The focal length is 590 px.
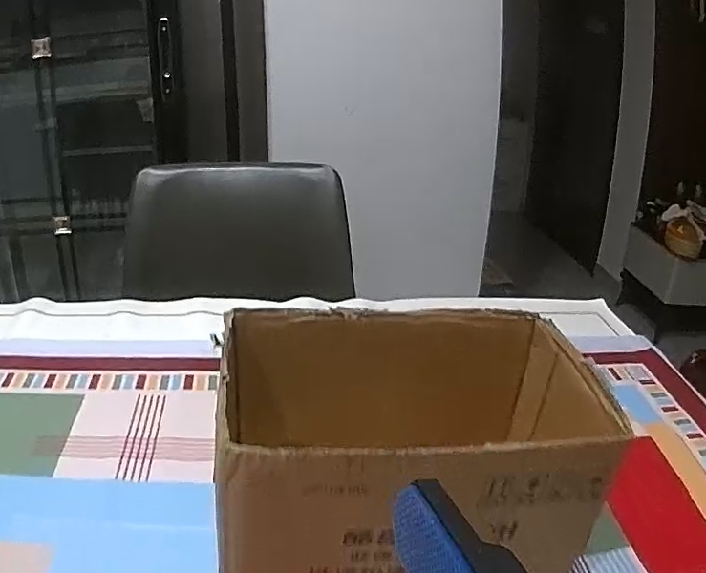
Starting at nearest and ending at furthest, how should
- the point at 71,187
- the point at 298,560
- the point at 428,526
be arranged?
1. the point at 428,526
2. the point at 298,560
3. the point at 71,187

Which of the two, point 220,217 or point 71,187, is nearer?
point 220,217

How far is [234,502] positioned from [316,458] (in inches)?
1.95

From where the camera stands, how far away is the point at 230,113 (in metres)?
1.389

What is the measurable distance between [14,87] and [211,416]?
4.195 ft

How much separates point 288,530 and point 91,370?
14.66 inches

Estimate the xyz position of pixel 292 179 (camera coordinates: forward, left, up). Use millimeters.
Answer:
(980, 97, 181)

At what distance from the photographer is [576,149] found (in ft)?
10.024

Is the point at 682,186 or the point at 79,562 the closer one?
the point at 79,562

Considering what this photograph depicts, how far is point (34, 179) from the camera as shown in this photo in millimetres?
1435

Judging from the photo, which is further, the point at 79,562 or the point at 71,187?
the point at 71,187

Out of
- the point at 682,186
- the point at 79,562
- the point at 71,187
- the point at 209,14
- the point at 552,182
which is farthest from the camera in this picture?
the point at 552,182

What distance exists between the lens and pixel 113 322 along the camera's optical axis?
66.2 centimetres

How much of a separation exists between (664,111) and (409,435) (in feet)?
8.072

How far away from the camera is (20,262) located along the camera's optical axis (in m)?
1.536

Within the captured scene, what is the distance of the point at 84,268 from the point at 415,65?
107.6cm

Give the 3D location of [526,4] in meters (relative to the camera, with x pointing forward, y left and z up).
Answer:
(3.259, -1.177, 1.712)

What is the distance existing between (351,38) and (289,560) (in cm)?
125.0

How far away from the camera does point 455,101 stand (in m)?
1.413

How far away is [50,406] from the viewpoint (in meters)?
0.501

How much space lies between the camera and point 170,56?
1339 mm

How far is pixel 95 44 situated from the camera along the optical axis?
1312 millimetres

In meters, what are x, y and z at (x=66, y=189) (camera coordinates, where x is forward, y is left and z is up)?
(1.465, 0.773, 0.280)
